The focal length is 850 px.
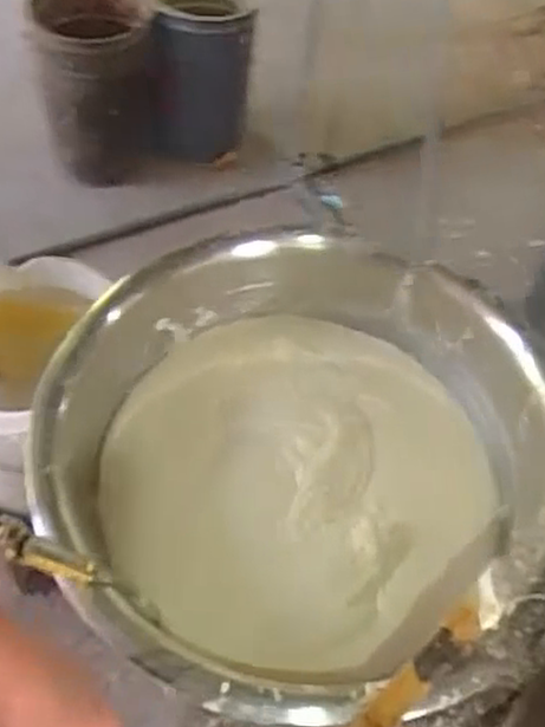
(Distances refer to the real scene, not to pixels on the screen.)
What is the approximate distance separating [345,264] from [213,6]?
1.499 m

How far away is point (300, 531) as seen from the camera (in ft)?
3.063

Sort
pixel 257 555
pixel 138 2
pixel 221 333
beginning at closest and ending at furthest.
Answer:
1. pixel 257 555
2. pixel 221 333
3. pixel 138 2

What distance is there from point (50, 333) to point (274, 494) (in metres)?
0.364

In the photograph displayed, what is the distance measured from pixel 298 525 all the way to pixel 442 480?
183mm

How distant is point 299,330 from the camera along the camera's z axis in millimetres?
1092

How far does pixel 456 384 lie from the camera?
1.068 m

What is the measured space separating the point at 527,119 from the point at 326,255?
168.0cm

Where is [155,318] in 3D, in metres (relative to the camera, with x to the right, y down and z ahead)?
(-0.142, -0.055, 1.030)

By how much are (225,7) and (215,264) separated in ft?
4.819

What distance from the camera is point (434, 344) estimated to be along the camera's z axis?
1068mm

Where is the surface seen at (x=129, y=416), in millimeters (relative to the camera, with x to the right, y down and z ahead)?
(-172, 63, 1031)

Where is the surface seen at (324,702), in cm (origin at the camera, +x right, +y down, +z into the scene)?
(4.3, 27.7, 73.4)

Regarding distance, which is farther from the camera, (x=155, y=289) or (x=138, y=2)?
(x=138, y=2)

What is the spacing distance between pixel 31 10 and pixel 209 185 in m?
0.614

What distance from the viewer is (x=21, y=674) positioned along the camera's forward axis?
484 millimetres

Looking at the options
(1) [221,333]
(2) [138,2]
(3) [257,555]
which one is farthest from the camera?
(2) [138,2]

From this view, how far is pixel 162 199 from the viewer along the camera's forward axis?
2213mm

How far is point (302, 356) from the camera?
1062mm

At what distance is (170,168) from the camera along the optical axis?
7.265 ft

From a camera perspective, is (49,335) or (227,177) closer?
(49,335)

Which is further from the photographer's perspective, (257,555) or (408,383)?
(408,383)

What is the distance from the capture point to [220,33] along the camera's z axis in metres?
1.981
